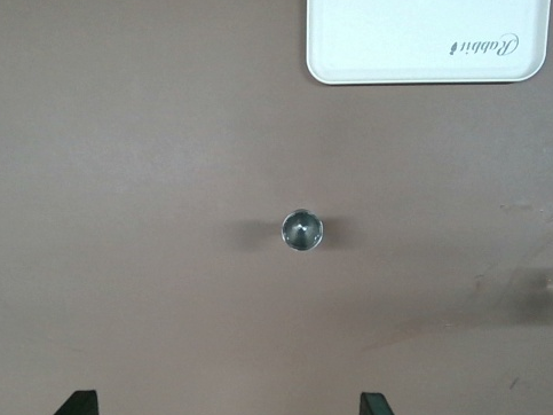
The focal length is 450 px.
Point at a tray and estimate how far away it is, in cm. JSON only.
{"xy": [427, 26], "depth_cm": 58.0}
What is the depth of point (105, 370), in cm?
67.9
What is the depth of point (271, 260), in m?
0.639
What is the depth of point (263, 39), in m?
0.598
